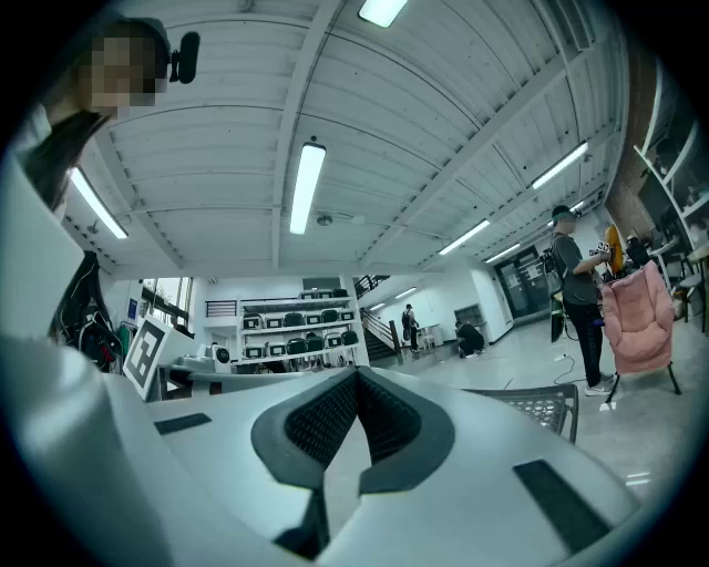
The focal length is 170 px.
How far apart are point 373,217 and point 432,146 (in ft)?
4.658

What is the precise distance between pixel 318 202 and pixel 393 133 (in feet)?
4.334

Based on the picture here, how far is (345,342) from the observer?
290.6cm

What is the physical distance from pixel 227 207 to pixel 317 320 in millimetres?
2232

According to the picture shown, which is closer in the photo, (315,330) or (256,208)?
(256,208)

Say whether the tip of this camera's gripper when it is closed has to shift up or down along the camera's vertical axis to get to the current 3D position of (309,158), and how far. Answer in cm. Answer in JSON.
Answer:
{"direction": "up", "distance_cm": 114.6}

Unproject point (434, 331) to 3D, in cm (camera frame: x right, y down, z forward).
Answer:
(259.3, 160.2, 517.1)

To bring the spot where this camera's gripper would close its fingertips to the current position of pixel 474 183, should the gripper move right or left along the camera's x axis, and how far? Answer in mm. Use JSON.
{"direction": "right", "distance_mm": 1943}

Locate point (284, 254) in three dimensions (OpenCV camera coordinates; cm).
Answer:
(-147.7, -60.1, 318.2)

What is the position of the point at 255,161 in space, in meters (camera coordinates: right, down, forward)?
(-1.122, -1.354, 1.420)

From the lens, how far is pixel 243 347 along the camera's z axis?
217.3 cm

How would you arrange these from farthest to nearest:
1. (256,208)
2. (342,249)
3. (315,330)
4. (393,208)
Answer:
1. (342,249)
2. (315,330)
3. (393,208)
4. (256,208)

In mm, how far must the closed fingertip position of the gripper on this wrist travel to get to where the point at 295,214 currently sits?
2063

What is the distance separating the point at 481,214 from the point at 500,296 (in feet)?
13.010

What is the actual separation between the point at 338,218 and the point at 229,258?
2409 mm

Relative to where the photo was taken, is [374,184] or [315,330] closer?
[374,184]

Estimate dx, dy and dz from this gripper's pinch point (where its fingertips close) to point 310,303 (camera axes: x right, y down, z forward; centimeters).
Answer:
(-82.5, 30.9, 280.2)

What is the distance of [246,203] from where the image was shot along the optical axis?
190.6 cm

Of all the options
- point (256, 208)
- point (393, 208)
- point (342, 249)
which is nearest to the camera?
point (256, 208)

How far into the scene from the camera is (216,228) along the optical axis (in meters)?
2.143

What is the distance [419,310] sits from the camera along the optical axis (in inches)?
229.96

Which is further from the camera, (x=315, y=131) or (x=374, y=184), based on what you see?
(x=374, y=184)

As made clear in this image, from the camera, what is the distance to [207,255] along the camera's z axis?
264.8 cm

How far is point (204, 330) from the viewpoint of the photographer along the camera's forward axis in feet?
20.169

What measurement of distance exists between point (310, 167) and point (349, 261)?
2820 millimetres

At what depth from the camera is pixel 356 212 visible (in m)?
2.549

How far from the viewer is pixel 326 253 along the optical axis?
351.2cm
